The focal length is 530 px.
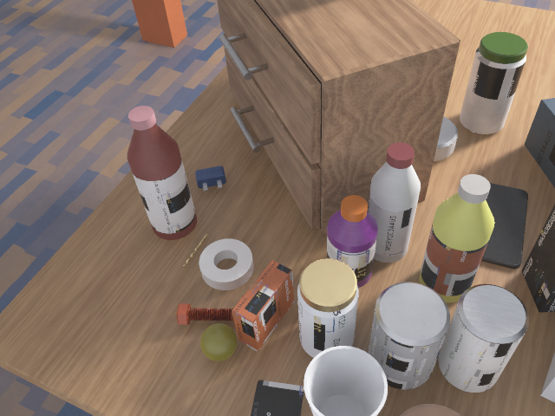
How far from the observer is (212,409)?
590 millimetres

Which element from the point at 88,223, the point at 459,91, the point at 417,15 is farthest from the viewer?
the point at 459,91

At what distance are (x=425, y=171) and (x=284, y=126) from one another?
0.20 metres

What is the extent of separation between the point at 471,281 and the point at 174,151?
0.40 meters

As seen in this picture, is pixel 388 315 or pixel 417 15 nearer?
pixel 388 315

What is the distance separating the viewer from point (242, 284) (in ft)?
2.28

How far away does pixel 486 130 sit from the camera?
850 millimetres

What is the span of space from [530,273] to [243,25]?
0.50m

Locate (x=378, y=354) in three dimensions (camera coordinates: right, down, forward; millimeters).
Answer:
(107, 156, 564)

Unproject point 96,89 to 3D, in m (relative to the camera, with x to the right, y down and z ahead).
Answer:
(-0.719, -0.471, 2.117)

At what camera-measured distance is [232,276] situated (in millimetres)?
684

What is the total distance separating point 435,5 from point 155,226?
0.80 meters

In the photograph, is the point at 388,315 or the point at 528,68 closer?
the point at 388,315

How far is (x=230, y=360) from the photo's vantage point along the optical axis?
2.056 ft

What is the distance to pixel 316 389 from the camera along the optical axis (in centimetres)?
55.1

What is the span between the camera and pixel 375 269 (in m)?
0.70

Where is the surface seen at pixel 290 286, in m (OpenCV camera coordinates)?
(0.016, 0.094, 0.641)

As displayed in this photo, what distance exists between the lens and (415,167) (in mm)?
712

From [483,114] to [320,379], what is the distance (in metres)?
0.51

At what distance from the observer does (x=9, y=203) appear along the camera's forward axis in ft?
5.65

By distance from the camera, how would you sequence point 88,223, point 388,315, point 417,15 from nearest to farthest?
point 388,315 → point 417,15 → point 88,223

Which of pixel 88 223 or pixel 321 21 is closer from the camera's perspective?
pixel 321 21

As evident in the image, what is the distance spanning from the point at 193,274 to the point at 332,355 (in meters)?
0.25
